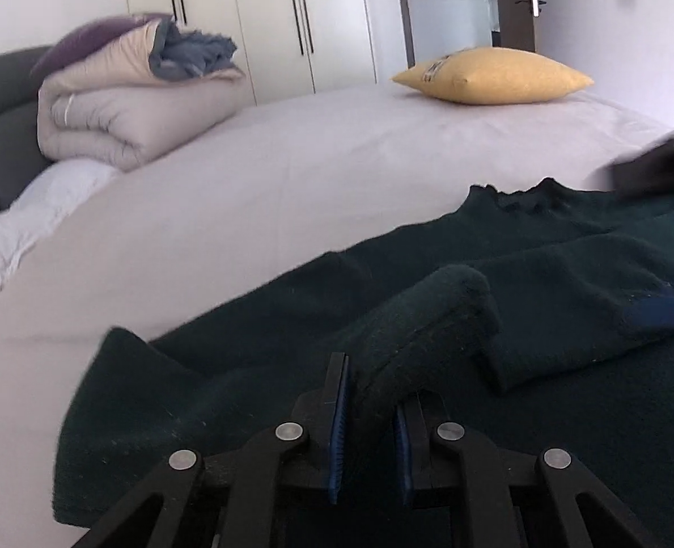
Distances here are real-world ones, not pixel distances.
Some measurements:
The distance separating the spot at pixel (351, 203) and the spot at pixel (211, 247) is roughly 6.6 in.
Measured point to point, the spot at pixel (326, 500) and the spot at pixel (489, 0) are 174.9 in apart.
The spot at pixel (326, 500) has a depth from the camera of 2.7 in.
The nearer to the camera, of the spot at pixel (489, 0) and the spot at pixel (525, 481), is the spot at pixel (525, 481).
